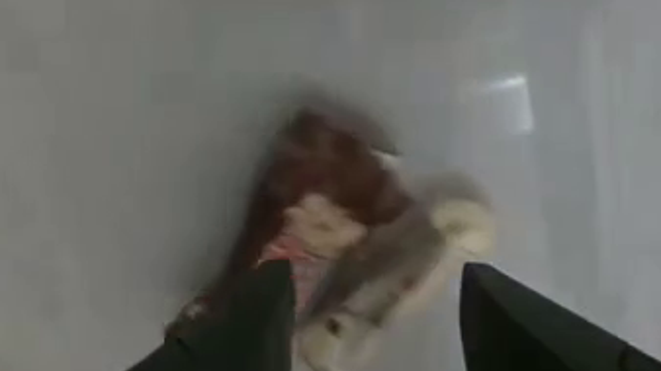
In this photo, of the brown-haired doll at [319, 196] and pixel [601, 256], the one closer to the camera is the brown-haired doll at [319, 196].
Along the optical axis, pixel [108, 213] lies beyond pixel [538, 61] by 0.03 m.
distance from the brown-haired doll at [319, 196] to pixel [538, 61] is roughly 0.06 m
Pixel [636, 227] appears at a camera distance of 0.18 m.
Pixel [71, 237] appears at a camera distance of 0.19 m.
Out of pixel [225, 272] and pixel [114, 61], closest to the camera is pixel [114, 61].
